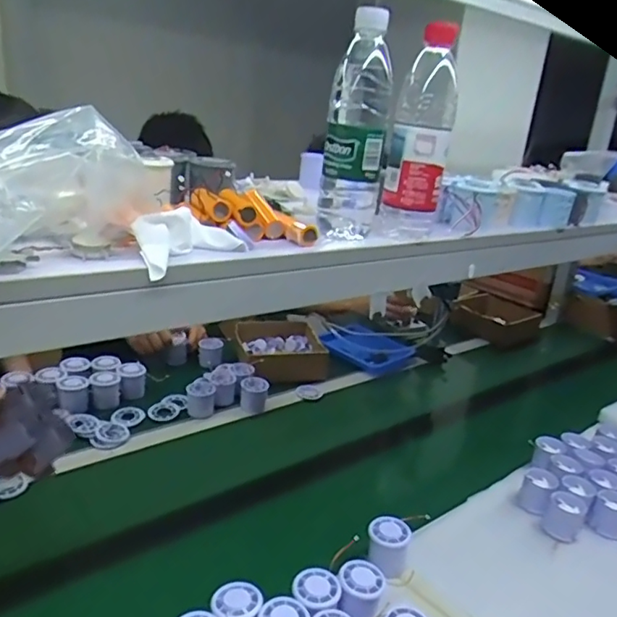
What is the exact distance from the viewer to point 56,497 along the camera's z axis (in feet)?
3.00

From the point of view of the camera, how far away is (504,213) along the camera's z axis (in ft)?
2.47

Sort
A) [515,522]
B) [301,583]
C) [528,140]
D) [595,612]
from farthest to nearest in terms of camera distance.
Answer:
[528,140], [515,522], [595,612], [301,583]

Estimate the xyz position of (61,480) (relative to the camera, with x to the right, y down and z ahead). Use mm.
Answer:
(-404, 282, 923)

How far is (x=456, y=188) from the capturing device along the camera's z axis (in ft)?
2.46

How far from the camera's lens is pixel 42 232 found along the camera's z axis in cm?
47.5

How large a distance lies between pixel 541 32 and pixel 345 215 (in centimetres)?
229.2

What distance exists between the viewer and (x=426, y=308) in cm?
145.8

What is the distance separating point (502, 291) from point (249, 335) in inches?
36.06

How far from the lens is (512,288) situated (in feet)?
6.24

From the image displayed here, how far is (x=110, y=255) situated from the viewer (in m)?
0.46

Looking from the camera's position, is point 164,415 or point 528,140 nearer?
point 164,415

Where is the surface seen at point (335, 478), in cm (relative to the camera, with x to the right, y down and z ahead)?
(6.6, 41.1, 136.3)

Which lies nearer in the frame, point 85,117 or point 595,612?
point 85,117

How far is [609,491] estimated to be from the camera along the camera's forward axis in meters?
0.91

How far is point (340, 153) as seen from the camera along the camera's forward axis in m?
0.58

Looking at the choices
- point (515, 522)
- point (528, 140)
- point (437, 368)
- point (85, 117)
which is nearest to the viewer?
point (85, 117)

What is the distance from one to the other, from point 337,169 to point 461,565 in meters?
0.60

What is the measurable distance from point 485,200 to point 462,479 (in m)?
1.04

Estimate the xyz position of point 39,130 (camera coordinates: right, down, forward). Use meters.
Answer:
(-0.190, -0.126, 0.398)

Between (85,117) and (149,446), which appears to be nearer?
(85,117)

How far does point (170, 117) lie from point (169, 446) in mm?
741

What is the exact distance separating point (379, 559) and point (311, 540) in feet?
2.10
